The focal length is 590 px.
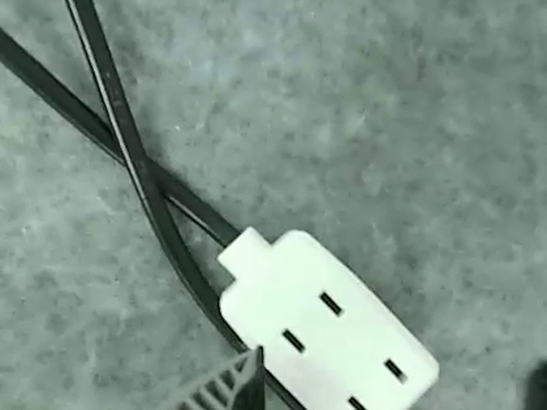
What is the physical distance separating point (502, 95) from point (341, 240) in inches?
1.79

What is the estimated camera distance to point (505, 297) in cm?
13.9

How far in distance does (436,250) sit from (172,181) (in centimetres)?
6.1

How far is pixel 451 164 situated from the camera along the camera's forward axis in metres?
0.13

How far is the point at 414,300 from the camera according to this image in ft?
0.45

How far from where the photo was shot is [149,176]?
0.12 meters

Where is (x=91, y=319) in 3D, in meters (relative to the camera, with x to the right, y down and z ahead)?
(-0.041, 0.026, 0.133)

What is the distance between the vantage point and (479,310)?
14.0 cm

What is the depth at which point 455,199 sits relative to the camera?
13.1cm

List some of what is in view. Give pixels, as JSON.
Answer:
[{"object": "white outlet socket block", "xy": [327, 340]}]

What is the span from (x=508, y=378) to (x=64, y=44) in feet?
0.42

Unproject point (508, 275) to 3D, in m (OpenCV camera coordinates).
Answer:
(0.056, 0.017, 0.138)

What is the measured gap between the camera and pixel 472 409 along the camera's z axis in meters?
0.15

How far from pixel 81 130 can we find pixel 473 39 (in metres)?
0.08

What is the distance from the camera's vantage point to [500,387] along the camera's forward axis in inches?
5.79
